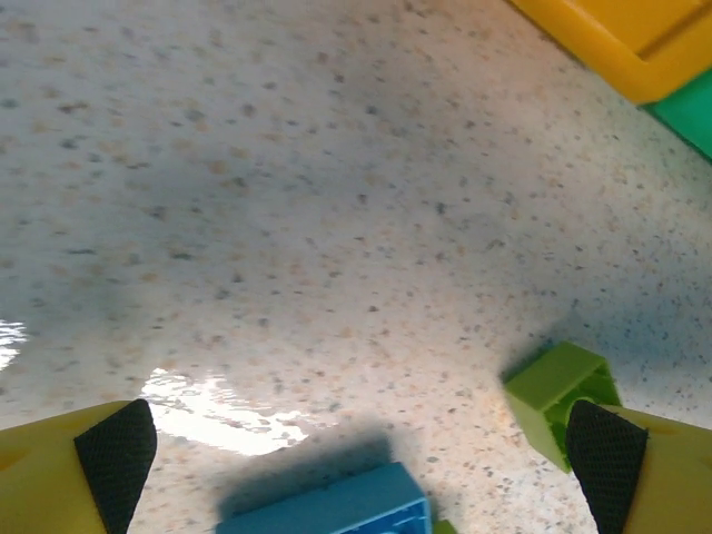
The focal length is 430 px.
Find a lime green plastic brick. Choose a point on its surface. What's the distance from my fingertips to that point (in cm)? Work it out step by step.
Where the fingertips would meet: at (361, 425), depth ~ 9.3 cm
Lime green plastic brick: at (567, 373), depth ~ 15.3 cm
Forward = object depth - fingertip depth = 15.3 - 9.3 = 6.0 cm
Right of the fingertips ~ 7.4 cm
Down from the fingertips ~ 0.4 cm
Distance = sqrt(forward**2 + right**2 + down**2) = sqrt(6.0**2 + 7.4**2 + 0.4**2) = 9.5 cm
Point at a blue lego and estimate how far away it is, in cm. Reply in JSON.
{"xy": [382, 501], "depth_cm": 13.3}
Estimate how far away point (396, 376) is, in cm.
14.9
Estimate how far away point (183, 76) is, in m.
0.111
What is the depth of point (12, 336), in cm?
10.9
